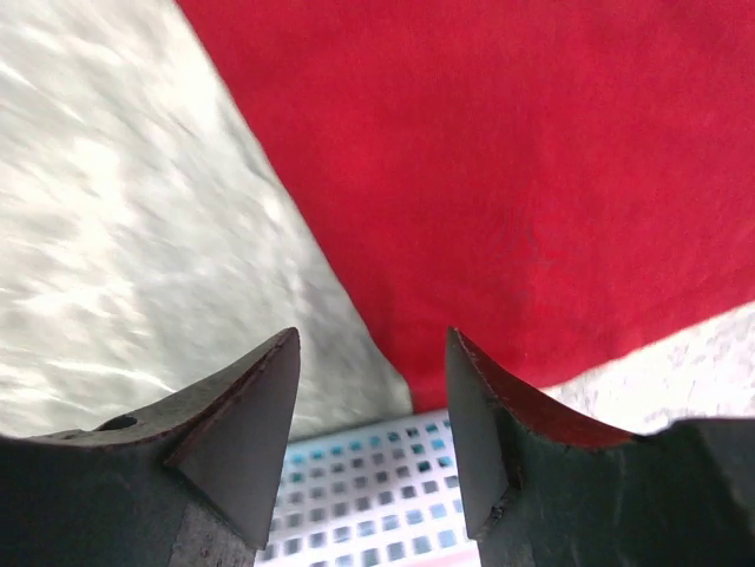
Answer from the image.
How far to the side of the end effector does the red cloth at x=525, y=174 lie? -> right 0.064 m
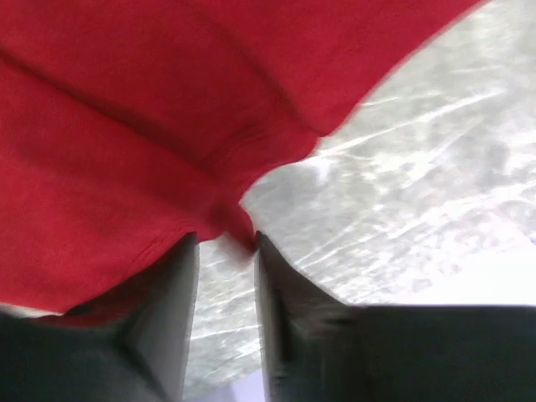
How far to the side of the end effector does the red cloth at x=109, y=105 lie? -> left 0.037 m
